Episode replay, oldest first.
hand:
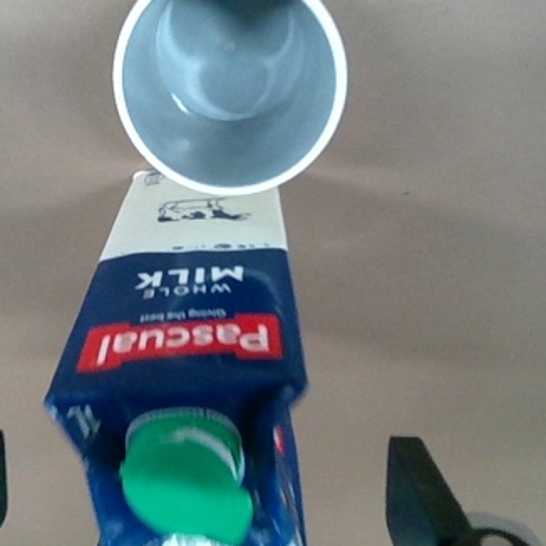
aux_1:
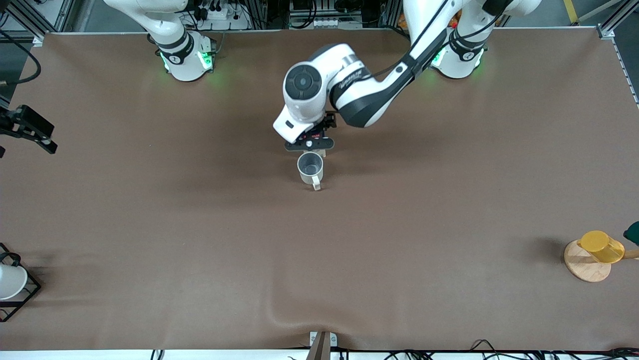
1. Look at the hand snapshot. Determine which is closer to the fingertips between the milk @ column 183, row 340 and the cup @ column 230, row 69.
the milk
